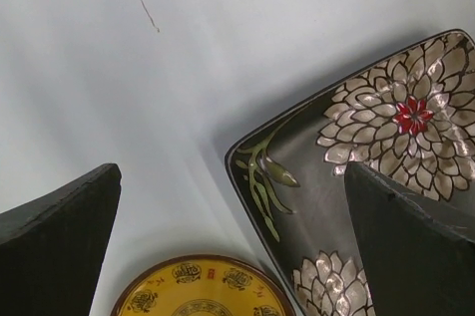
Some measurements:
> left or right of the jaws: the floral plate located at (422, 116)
right
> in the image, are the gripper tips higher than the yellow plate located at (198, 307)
yes
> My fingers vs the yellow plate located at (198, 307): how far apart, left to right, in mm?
left by 29 millimeters
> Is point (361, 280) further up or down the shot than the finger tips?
down
